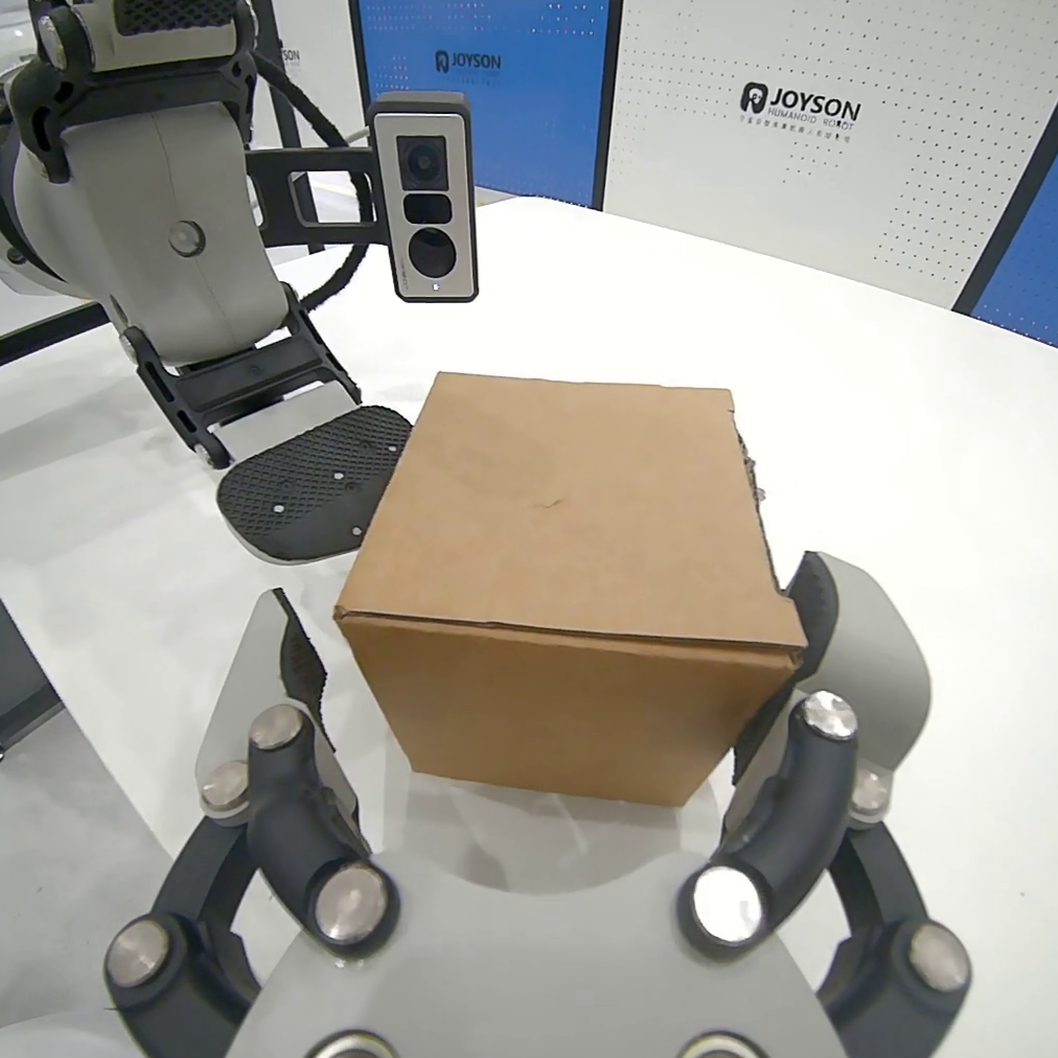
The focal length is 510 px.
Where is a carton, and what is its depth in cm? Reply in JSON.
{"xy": [566, 552], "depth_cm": 9.7}
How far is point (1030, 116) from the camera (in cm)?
117.0
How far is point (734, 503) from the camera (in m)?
0.105
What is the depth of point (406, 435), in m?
0.155
